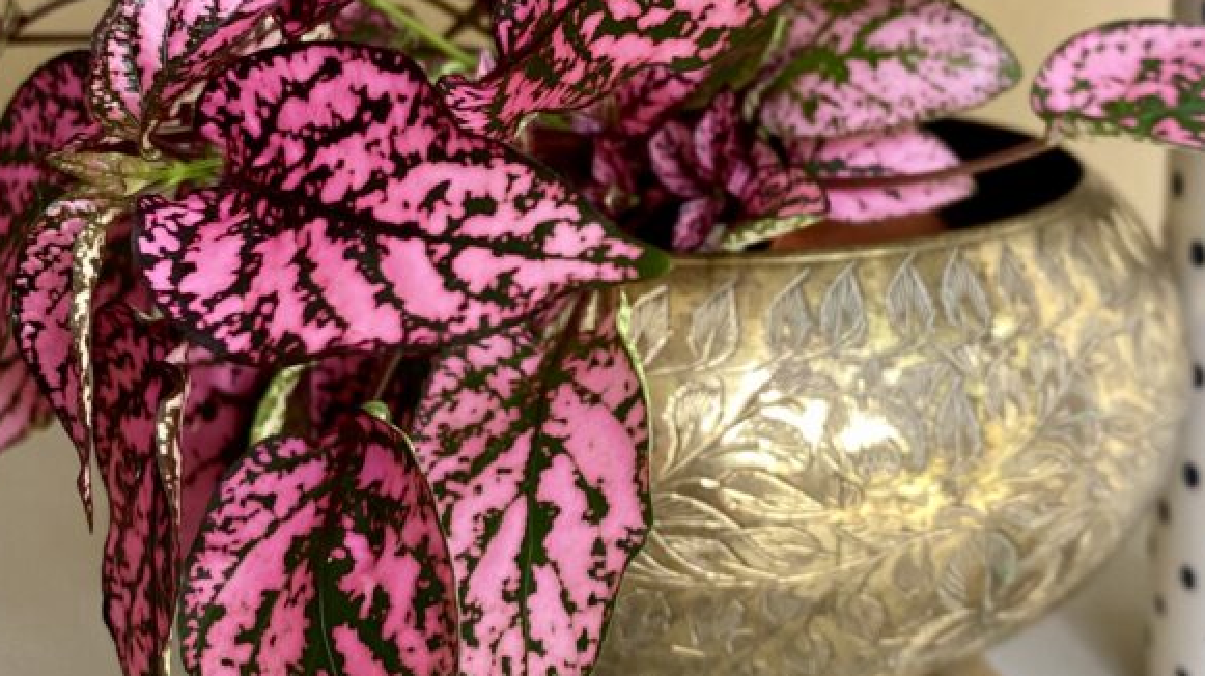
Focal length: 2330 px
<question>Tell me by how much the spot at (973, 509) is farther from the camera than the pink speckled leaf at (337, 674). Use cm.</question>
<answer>7.7 cm.</answer>
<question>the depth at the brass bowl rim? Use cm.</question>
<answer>Somewhere near 41.3 cm.</answer>
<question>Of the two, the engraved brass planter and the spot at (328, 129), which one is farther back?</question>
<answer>I'd go with the engraved brass planter.</answer>
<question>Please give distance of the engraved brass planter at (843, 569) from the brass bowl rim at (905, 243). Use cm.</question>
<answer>Estimated: 5.8 cm.</answer>
